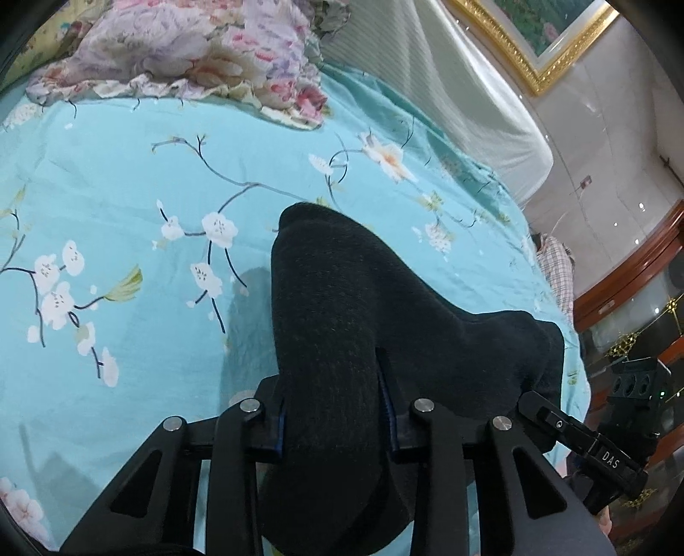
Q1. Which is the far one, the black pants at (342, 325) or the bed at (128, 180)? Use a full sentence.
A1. Comparing the bed at (128, 180) and the black pants at (342, 325), the more distant object is the bed.

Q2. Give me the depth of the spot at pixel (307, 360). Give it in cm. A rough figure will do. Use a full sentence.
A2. The camera is separated from the spot at pixel (307, 360) by 9 cm.

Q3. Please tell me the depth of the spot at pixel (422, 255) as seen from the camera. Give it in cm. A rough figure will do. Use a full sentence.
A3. Along the camera's viewing axis, the spot at pixel (422, 255) is 29 cm out.

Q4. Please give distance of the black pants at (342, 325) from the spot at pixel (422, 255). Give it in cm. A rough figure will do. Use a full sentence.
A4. Between the black pants at (342, 325) and the spot at pixel (422, 255), the distance is 22 cm.

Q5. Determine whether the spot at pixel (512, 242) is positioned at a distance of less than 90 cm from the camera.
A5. yes

